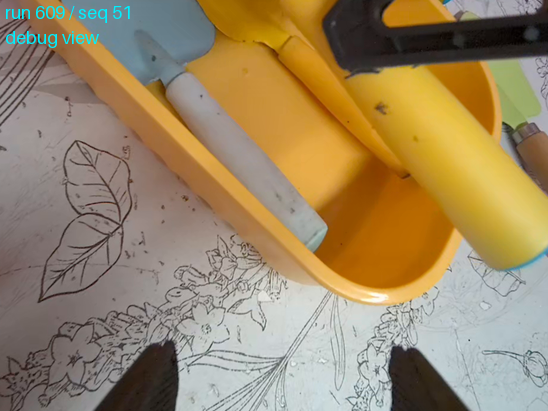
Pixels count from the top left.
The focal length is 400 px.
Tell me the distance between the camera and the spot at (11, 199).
0.175 metres.
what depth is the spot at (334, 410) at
0.211 metres from the camera.
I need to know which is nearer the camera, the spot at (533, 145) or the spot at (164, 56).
The spot at (164, 56) is closer.
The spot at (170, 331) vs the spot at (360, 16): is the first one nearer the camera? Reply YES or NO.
NO.
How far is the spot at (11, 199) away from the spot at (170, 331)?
Approximately 0.087 metres.
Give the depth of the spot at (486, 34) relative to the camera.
Maybe 0.078 metres.
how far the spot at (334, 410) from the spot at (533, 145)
I'd say 0.224 metres.
